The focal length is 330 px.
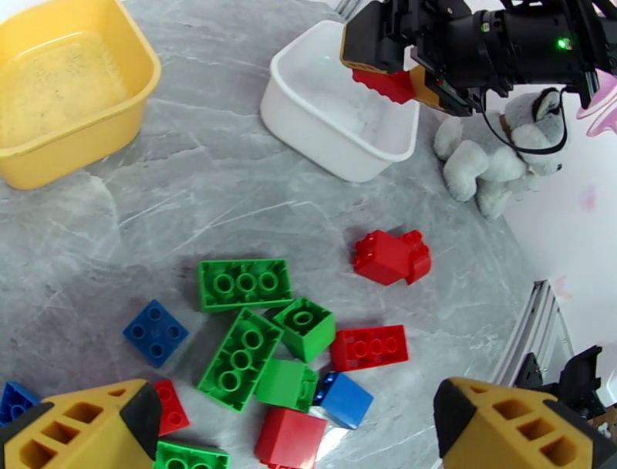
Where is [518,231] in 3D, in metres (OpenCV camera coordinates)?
(0.407, -0.020, 0.496)

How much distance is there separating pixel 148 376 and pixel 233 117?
0.801 feet

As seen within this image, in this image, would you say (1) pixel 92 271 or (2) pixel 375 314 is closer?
(1) pixel 92 271

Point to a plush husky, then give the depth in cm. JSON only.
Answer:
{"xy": [493, 155], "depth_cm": 36.3}

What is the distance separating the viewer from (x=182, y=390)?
0.612 feet

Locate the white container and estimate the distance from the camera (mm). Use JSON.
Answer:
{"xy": [308, 124], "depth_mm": 270}

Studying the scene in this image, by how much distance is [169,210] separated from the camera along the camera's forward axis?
0.770ft

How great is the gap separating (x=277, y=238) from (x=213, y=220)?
5.4 cm

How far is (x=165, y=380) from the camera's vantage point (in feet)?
0.55

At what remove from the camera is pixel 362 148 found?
0.27m

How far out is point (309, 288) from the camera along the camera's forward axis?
26.0 centimetres

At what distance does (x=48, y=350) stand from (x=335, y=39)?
0.48 m

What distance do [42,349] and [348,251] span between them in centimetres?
26.6

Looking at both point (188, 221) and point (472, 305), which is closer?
point (188, 221)

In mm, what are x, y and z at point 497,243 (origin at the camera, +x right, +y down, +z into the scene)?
(308, 3, 433)

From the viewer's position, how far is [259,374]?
0.19 m

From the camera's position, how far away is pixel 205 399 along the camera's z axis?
0.625ft

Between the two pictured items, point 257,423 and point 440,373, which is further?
point 440,373

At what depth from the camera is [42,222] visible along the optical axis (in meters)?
0.18
